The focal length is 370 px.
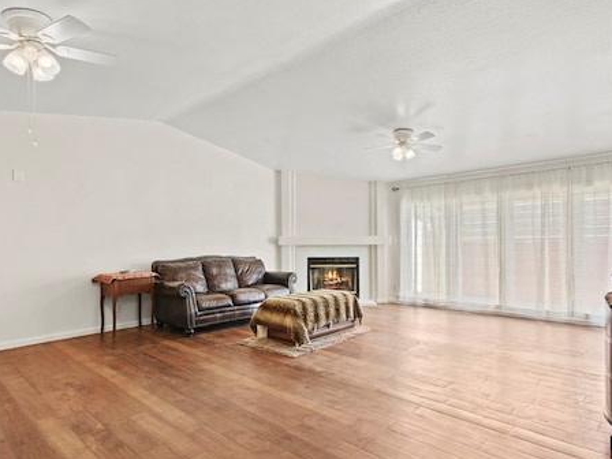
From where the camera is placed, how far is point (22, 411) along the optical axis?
232cm

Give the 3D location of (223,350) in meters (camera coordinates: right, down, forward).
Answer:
(-0.91, 1.33, 3.89)

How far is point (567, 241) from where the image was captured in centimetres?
557

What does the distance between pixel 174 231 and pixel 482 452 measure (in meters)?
4.71

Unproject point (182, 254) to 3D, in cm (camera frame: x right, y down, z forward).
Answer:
(-192, 40, 554)

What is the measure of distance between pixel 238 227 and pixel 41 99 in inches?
129

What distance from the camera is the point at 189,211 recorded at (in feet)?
18.6

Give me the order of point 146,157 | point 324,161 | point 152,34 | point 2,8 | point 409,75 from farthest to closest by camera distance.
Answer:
point 324,161
point 146,157
point 409,75
point 152,34
point 2,8

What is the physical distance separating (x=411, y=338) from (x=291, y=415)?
8.27 ft

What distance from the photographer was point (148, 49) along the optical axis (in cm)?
302

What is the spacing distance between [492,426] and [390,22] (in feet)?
9.25

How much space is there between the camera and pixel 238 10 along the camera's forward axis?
2611mm

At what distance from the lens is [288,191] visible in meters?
6.94

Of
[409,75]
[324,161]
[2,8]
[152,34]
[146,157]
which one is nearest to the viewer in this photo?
[2,8]

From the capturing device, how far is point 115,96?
13.1 ft

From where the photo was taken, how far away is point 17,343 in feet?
12.6

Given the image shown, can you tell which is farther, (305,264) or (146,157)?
(305,264)

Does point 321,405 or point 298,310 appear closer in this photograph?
point 321,405

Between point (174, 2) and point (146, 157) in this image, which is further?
point (146, 157)

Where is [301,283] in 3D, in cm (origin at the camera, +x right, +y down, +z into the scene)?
(-12, 105, 702)

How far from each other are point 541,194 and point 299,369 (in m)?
4.76

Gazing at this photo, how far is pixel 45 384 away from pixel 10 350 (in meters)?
1.43

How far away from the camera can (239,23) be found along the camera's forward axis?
277cm
